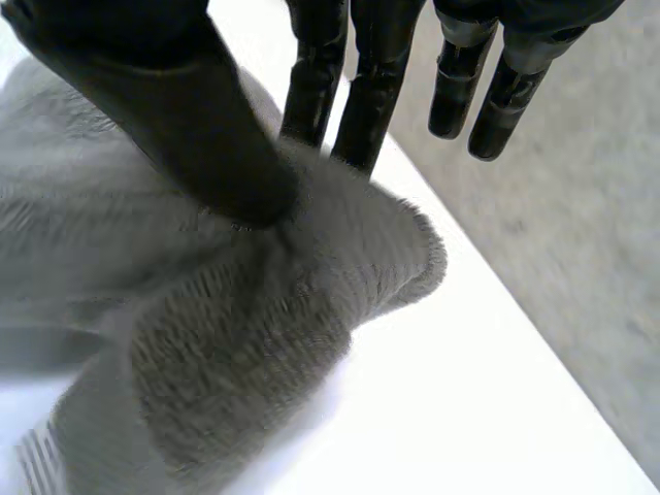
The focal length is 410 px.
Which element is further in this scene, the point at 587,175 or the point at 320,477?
the point at 587,175

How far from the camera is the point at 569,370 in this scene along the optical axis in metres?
0.59

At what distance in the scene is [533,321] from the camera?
0.62 meters

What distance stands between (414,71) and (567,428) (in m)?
0.61

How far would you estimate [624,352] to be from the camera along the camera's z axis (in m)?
0.55

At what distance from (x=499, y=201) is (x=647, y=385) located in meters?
0.32

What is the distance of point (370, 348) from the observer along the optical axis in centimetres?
45.1

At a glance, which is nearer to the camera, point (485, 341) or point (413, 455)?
point (413, 455)

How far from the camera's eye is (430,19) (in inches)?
28.16

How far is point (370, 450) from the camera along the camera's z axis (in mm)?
387

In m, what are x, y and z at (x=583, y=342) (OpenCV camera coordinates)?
(0.372, 0.143, 0.583)

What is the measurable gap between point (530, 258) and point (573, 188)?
0.12 metres

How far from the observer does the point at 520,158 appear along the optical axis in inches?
24.76

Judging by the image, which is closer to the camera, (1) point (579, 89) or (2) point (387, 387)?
(2) point (387, 387)

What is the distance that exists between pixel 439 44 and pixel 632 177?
37.5 centimetres

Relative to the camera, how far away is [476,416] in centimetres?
46.5

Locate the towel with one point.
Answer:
(257, 339)

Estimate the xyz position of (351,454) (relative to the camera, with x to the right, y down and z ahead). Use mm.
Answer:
(23, 196, 376)
